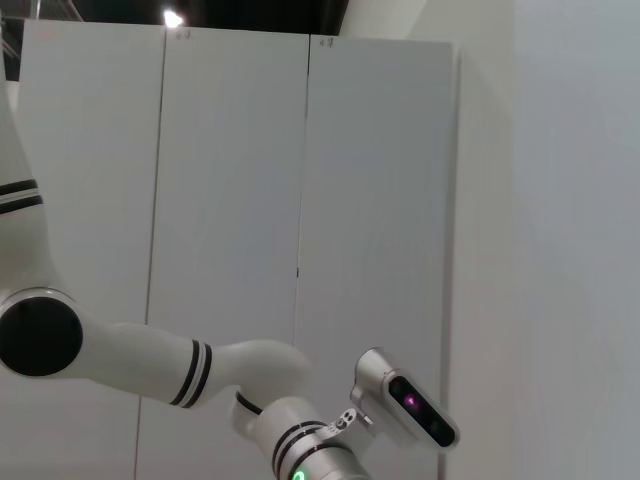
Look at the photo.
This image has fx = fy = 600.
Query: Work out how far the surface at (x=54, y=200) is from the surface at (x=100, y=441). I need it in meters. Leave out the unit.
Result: 0.6
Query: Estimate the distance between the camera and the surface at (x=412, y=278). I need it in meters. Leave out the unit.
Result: 1.4
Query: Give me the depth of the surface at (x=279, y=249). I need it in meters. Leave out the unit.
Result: 1.4
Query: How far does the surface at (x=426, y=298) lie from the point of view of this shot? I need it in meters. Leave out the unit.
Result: 1.4
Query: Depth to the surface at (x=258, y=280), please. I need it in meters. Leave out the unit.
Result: 1.4
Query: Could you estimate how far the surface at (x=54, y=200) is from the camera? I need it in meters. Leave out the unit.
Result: 1.4
